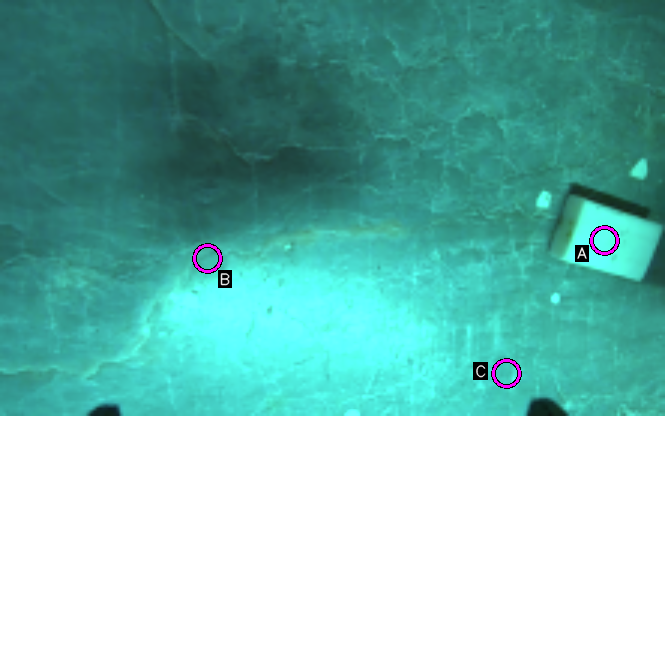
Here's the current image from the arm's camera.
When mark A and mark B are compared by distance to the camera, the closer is mark B.
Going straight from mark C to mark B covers 5.4 in.
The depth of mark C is 7.4 in.
